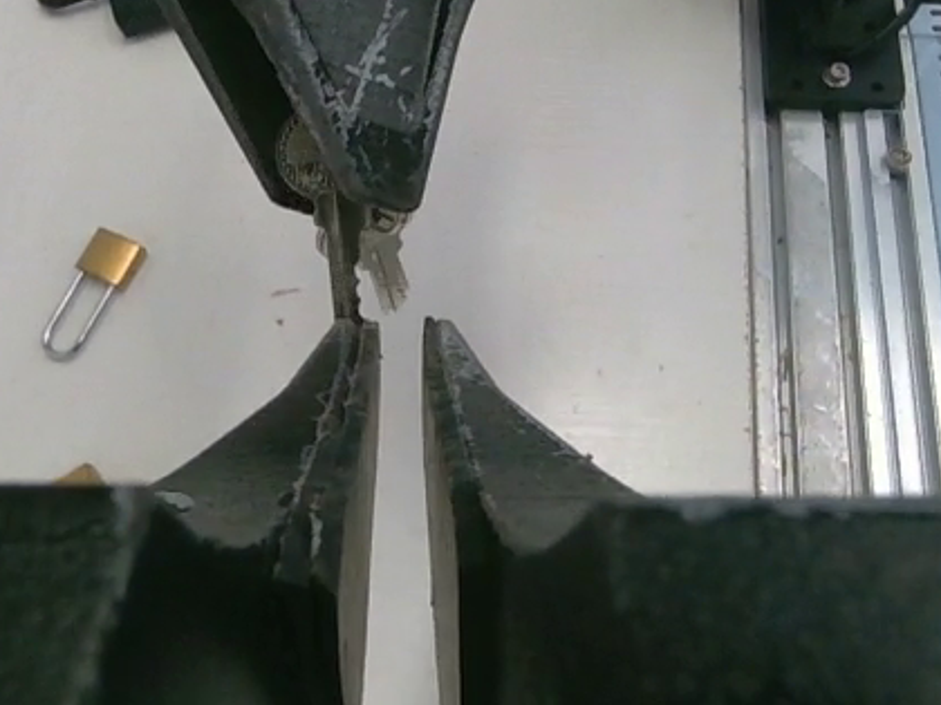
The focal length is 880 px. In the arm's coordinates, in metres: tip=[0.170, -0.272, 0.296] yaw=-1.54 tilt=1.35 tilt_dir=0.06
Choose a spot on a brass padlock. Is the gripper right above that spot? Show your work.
Brass padlock: pixel (110, 260)
Going straight down, the gripper lands at: (491, 556)
Offset right in the picture ≈ -0.196 m
Offset up in the picture ≈ 0.150 m
Picture right, in the arm's axes = (cos(yaw), sin(yaw)) = (cos(-1.54), sin(-1.54)) = (0.031, -1.000)
Picture up, in the arm's axes = (-sin(yaw), cos(yaw)) = (1.000, 0.031)
Move = offset right × picture right + offset up × picture up = -0.196 × (0.031, -1.000) + 0.150 × (1.000, 0.031) = (0.144, 0.201) m
New position = tip + move = (0.170, -0.272) + (0.144, 0.201) = (0.314, -0.071) m
Length of the move = √(0.144² + 0.201²) = 0.247 m
Lined up (within 0.02 m)? 0.247 ≥ 0.02, so no
